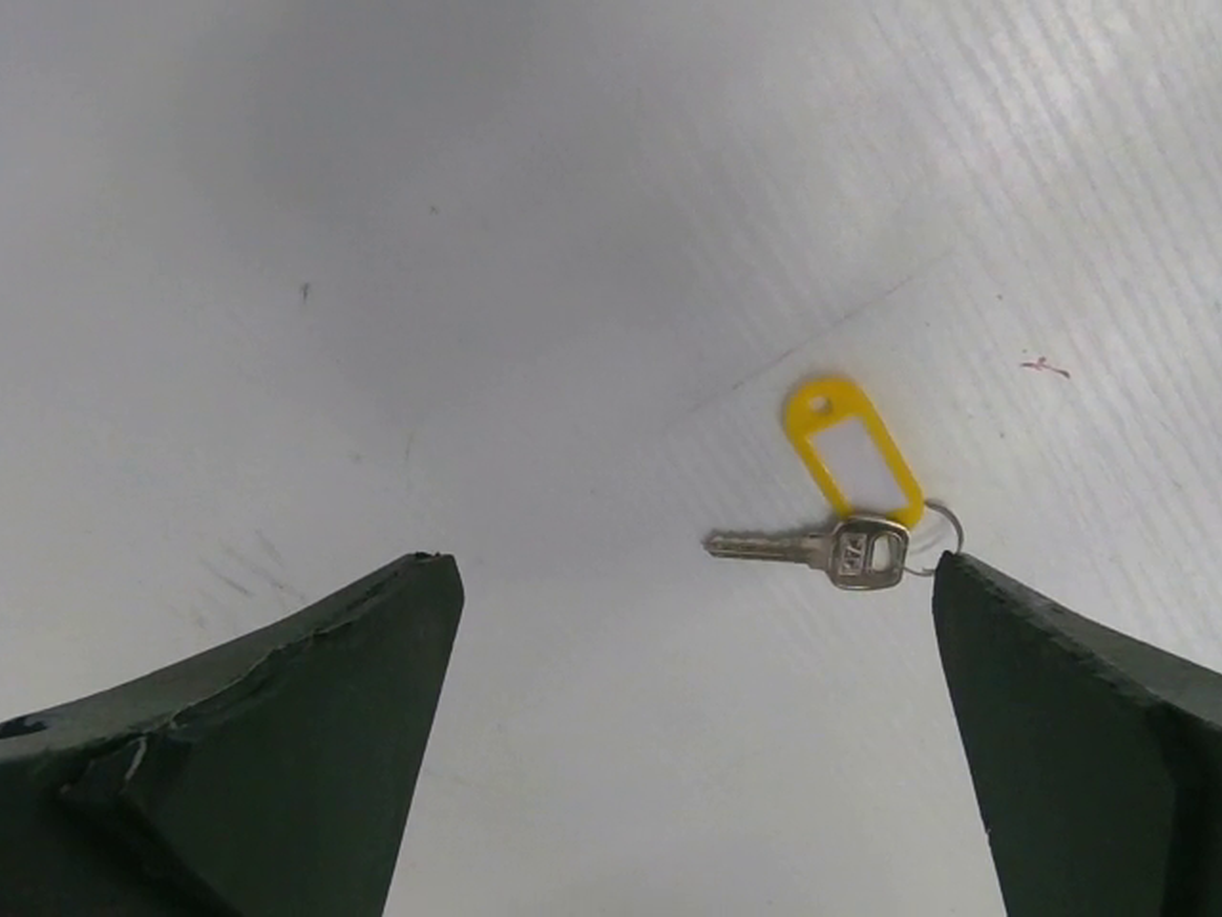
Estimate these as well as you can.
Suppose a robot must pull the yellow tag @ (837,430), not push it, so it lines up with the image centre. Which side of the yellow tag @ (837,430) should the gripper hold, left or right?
Left.

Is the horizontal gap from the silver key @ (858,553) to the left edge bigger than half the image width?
Yes.

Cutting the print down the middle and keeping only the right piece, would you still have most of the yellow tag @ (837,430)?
Yes.

